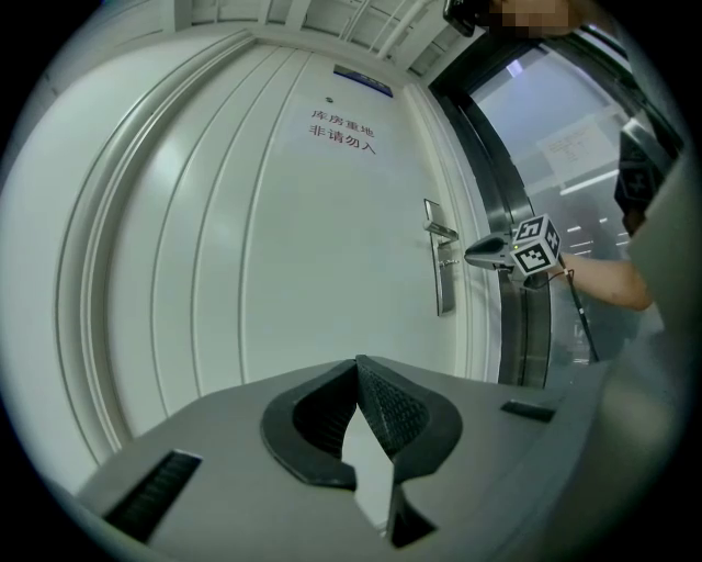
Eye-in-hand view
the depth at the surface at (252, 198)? Approximately 0.249 m.
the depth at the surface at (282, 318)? Approximately 0.248 m.
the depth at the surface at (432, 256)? Approximately 0.420 m.
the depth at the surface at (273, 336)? Approximately 0.238 m.
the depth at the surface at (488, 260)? Approximately 0.295 m.
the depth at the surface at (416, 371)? Approximately 0.085 m.
